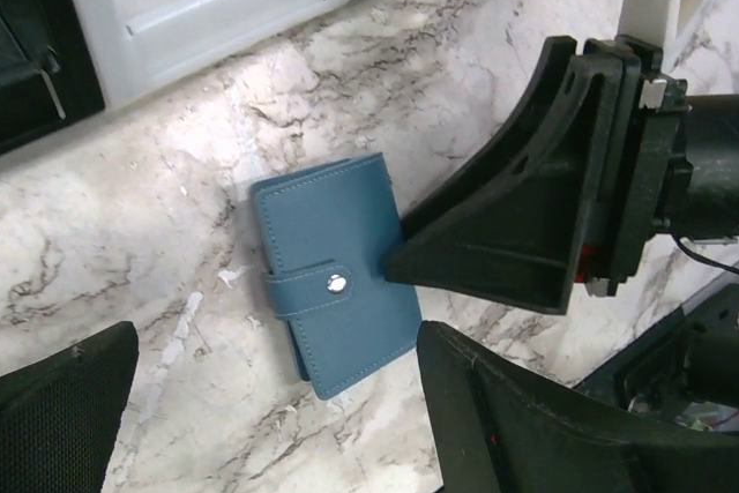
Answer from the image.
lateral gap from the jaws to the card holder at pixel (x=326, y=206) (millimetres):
right by 19
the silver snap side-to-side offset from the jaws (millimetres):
right by 24
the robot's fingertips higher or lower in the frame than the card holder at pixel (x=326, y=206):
lower
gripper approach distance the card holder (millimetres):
91
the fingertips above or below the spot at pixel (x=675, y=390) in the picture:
above
